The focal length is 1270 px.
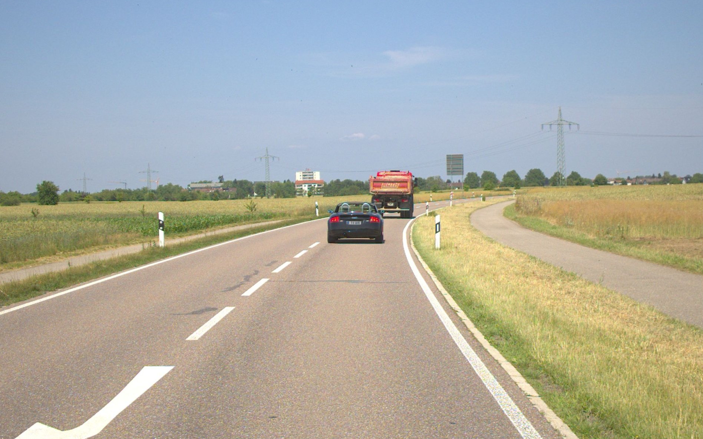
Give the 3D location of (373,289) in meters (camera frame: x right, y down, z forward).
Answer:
(0.35, 1.10, 20.09)

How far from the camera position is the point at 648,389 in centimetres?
961

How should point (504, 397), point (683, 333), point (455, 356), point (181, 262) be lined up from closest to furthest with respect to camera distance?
point (504, 397) < point (455, 356) < point (683, 333) < point (181, 262)

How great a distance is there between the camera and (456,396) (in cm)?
965

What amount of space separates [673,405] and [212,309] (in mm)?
8696

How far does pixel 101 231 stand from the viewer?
5549 cm

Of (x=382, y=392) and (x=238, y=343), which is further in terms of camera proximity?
(x=238, y=343)

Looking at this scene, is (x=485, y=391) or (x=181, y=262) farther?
(x=181, y=262)

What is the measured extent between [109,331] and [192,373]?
3621 millimetres

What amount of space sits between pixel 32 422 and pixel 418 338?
5.75 m

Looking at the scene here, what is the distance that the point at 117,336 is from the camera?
13.6m

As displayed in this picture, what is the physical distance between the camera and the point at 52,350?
12309mm

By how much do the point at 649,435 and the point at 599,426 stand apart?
2.38ft

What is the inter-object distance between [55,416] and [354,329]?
5979mm

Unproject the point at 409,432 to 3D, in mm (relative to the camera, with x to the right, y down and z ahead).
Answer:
(375, 1373, 8230)

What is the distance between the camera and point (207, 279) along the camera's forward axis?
22.6 m

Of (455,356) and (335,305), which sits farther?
(335,305)

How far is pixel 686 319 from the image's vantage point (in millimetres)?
17344

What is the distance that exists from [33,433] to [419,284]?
1399cm

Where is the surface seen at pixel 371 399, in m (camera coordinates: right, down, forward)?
(0.15, 1.35, 9.57)

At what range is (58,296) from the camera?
60.4 feet

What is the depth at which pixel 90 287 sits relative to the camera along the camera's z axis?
67.1 feet

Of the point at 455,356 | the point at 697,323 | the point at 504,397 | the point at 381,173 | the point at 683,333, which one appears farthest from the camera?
the point at 381,173
